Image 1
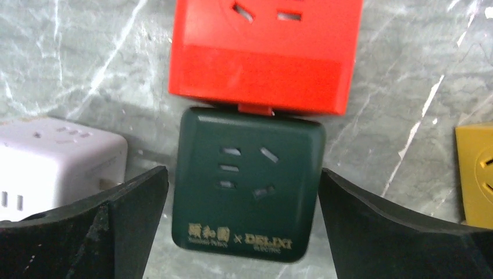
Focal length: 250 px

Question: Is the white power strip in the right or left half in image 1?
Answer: left

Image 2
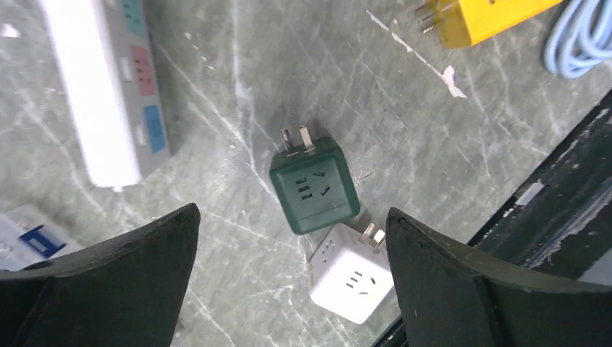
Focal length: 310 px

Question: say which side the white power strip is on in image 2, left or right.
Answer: left

